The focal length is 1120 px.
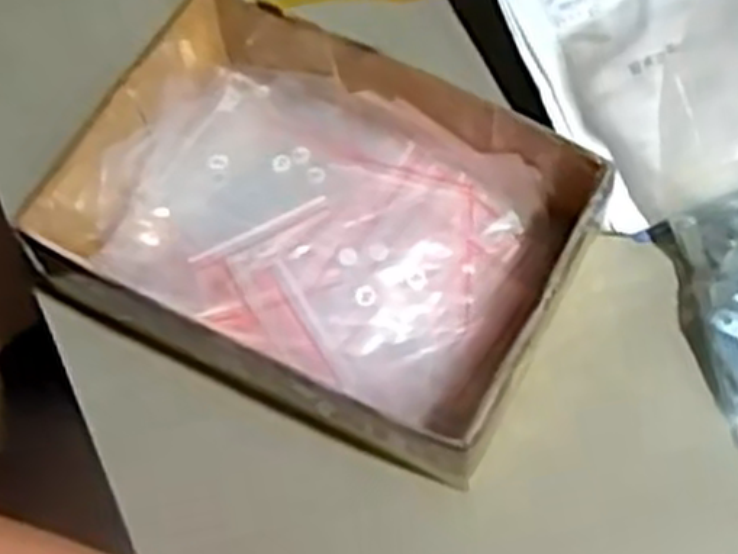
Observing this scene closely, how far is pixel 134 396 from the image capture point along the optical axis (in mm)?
593

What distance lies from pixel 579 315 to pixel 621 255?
43 mm

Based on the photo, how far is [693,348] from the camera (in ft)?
1.951

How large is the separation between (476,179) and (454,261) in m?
0.056

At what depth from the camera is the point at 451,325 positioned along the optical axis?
0.585m

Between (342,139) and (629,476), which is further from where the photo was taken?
(342,139)

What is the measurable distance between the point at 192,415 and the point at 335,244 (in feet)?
0.377

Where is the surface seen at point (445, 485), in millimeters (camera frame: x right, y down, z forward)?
(39, 105, 561)

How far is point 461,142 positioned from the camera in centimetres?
61.8

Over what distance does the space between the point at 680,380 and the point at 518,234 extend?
0.120m

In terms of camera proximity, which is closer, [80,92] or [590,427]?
[590,427]

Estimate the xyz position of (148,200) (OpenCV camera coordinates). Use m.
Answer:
(-0.117, -0.041, 0.624)

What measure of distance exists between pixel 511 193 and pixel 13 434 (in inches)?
15.12

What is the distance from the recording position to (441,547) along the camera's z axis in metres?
0.560

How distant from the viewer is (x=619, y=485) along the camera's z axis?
1.849 feet

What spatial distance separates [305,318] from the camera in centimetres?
58.2

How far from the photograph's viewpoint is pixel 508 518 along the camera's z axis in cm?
56.1

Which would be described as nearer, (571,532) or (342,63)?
(571,532)

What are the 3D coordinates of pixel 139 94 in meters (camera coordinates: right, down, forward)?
(-0.118, -0.095, 0.607)

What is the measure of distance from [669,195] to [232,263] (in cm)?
24.2

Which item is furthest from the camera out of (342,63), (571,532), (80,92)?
(80,92)

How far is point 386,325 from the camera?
0.584m

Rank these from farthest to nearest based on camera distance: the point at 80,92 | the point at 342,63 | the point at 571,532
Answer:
the point at 80,92 > the point at 342,63 > the point at 571,532
